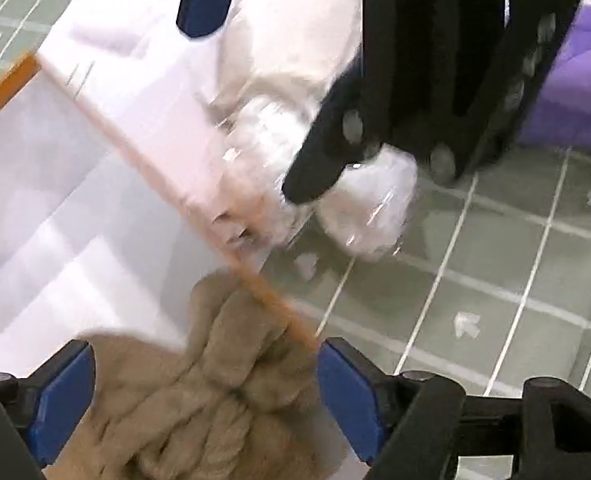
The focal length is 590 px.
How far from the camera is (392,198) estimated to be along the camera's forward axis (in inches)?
11.14

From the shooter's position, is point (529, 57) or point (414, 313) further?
point (414, 313)

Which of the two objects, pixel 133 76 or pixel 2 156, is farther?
pixel 133 76

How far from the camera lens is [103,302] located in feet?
1.181

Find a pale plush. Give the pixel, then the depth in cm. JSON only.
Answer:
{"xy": [293, 25], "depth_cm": 35.2}

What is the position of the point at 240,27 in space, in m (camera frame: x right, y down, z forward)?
(-0.035, -0.146, 0.383)

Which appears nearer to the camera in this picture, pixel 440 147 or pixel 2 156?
pixel 440 147

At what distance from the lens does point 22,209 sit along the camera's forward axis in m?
0.369

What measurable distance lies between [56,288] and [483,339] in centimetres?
27.1

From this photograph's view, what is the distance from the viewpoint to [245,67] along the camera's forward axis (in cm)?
37.0

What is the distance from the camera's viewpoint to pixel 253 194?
1.008ft

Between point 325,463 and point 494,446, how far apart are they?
0.653 ft

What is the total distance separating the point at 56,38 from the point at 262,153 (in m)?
0.291

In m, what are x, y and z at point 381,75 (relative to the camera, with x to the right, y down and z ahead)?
(0.018, -0.033, 0.115)

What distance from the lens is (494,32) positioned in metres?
0.096

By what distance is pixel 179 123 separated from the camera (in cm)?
39.9

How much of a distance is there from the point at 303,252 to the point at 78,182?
17.1cm

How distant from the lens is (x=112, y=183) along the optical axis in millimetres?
388
